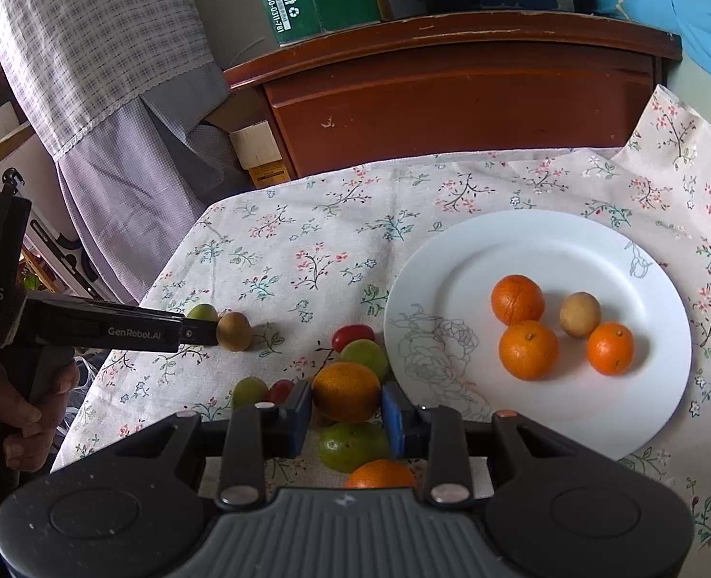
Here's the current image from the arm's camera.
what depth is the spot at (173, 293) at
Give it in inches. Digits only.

13.4

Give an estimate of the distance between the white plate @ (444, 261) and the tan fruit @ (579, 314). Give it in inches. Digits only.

4.2

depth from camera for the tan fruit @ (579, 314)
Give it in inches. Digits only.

7.0

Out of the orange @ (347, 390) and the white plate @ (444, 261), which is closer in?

orange

